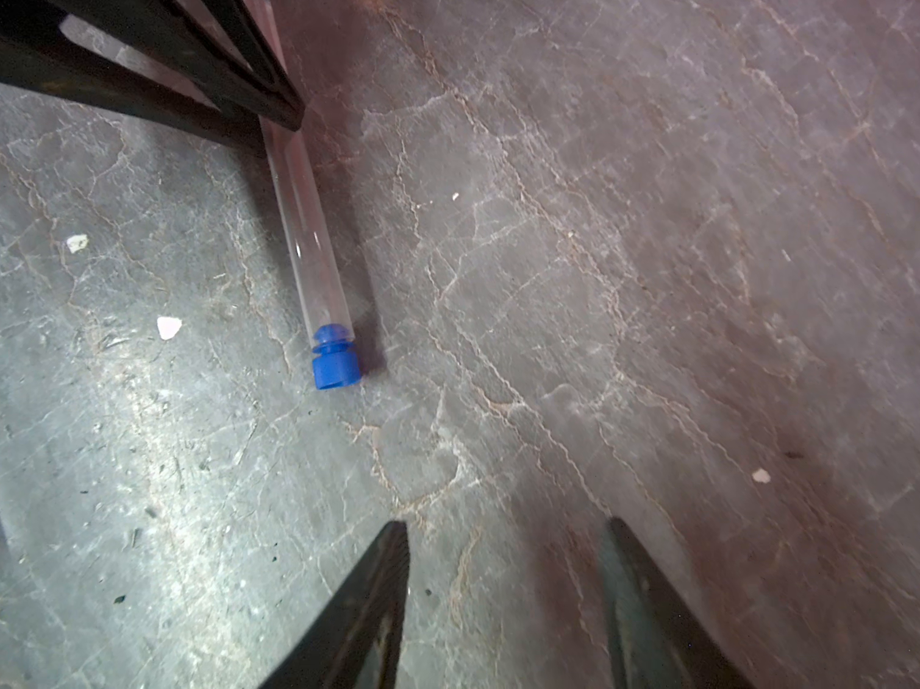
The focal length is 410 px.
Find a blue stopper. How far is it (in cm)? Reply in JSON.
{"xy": [336, 362], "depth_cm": 14.8}
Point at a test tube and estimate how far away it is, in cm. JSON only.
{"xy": [312, 256], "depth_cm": 16.9}
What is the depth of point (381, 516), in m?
0.150
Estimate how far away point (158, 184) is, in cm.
16.8
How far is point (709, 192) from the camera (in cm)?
20.3
